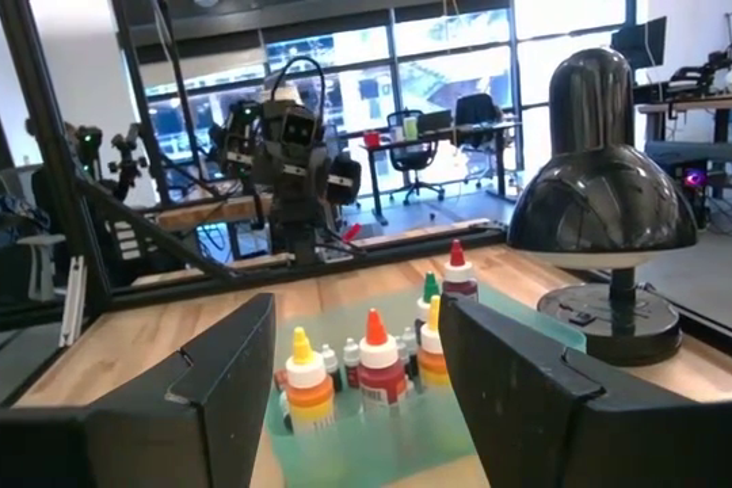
lateral move to align with the teal tray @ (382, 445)	Right 2.9 centimeters
required end effector move to reach the bottle @ (309, 381)	Left 2.1 centimeters, then down 14.1 centimeters, then forward 15.6 centimeters
the teal tray distance from lens	30.1 centimeters
